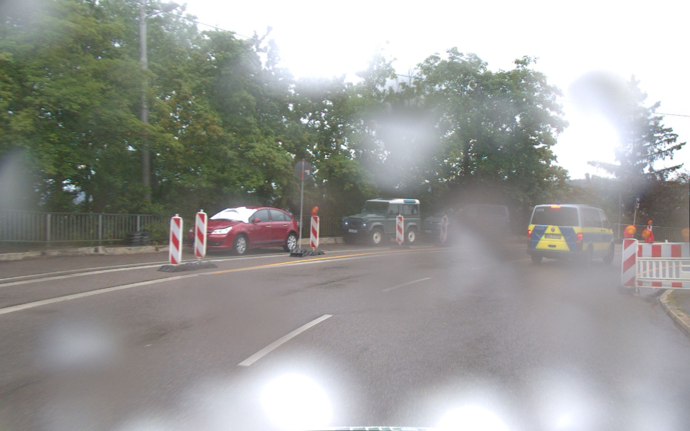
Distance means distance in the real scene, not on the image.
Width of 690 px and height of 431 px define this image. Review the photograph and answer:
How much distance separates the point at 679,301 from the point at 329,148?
2622 cm

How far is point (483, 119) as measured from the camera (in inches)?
1260

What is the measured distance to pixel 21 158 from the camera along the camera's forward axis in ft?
48.6

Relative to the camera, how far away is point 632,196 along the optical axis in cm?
4200

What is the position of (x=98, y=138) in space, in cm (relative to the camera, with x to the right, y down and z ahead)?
(-878, -243, 2021)

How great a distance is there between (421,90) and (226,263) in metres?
25.9

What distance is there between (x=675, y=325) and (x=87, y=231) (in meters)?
18.2

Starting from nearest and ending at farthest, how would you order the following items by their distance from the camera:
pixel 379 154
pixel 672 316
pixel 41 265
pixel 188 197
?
1. pixel 672 316
2. pixel 41 265
3. pixel 188 197
4. pixel 379 154

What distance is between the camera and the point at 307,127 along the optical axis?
2992 cm

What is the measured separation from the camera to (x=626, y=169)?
46.2m

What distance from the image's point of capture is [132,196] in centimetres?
2082

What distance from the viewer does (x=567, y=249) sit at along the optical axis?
59.5ft

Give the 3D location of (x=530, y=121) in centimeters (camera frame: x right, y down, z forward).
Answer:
(985, -474, 3177)

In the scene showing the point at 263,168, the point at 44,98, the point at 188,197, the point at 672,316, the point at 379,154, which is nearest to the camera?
the point at 672,316

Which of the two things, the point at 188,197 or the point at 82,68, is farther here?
the point at 188,197

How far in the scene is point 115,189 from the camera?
19614 mm

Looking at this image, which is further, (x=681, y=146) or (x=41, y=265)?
(x=681, y=146)

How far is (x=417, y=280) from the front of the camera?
13622 mm

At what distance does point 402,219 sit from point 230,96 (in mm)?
8565

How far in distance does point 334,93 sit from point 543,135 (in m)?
12.0

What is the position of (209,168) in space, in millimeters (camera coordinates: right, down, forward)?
(-5390, -1560, 22109)

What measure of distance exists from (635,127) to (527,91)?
18.8 metres

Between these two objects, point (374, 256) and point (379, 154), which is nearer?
point (374, 256)
